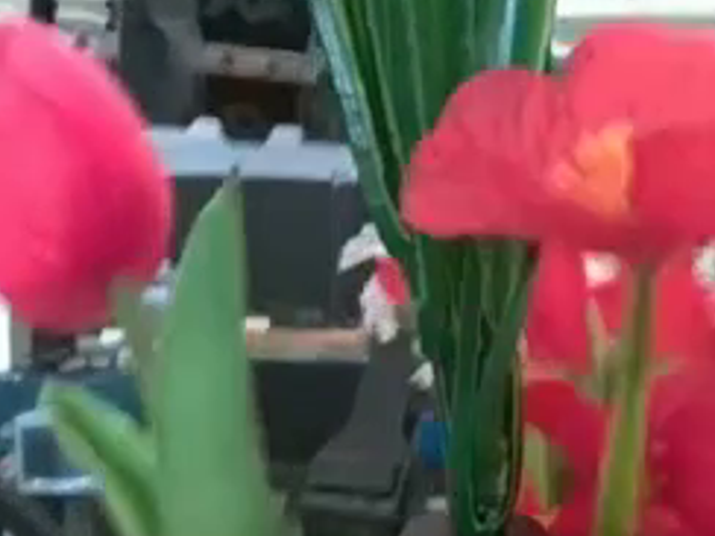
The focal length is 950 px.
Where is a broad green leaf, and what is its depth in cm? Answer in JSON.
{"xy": [221, 522], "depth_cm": 12.6}
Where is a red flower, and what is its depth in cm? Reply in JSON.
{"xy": [51, 168], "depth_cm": 12.9}
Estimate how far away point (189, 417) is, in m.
0.125
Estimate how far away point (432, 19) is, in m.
0.093
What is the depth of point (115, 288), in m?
0.136
